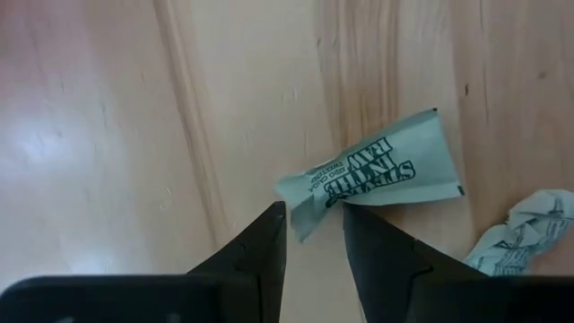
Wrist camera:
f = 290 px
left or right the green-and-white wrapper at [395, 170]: right
